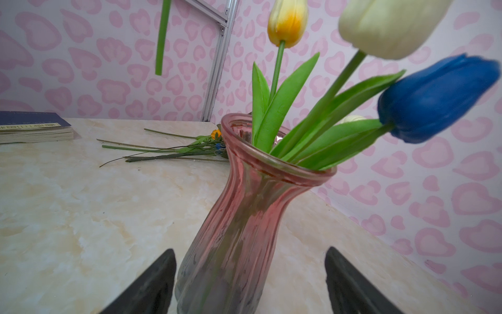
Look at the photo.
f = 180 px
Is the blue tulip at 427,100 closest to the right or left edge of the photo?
right
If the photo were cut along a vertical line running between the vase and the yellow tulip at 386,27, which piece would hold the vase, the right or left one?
left
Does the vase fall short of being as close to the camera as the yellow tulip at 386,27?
yes
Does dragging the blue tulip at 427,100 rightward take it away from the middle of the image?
yes
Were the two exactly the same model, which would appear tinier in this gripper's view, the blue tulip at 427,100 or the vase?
the vase
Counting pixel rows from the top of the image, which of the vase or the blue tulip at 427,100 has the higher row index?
the vase
